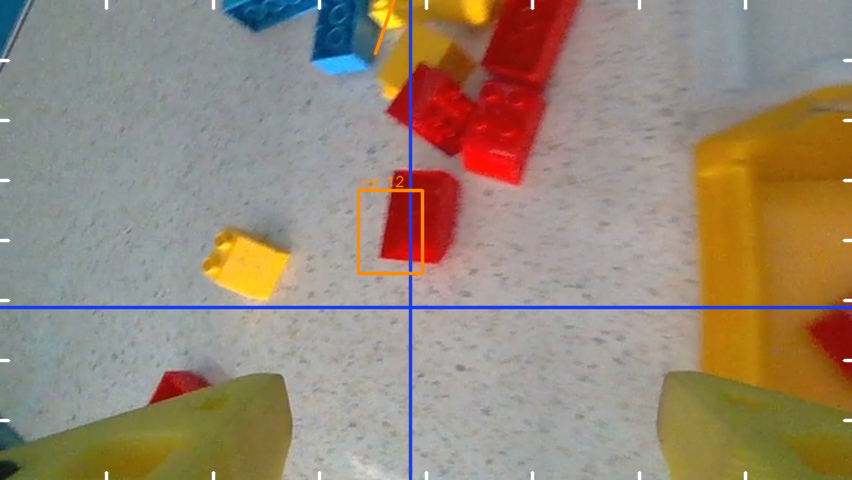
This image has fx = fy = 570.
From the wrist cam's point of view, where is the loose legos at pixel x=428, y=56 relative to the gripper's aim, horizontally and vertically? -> 22 millimeters left; 3 millimeters up
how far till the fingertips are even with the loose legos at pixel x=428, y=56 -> 231 millimeters
